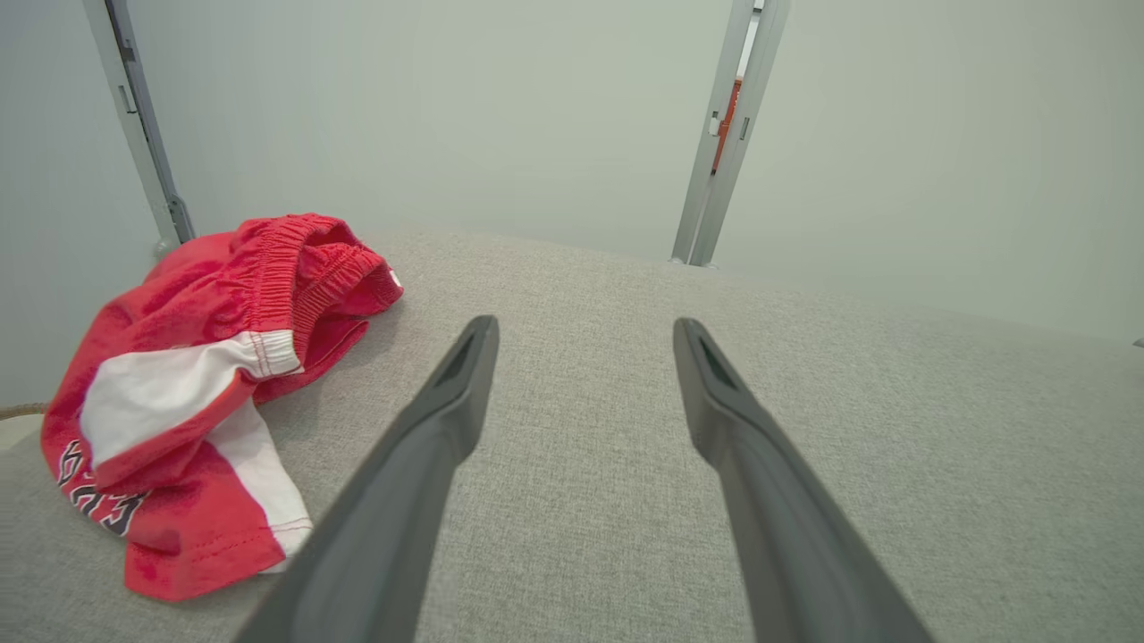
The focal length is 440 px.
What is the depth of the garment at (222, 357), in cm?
19.6
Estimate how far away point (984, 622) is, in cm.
18.5
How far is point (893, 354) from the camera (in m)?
0.358
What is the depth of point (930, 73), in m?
0.635
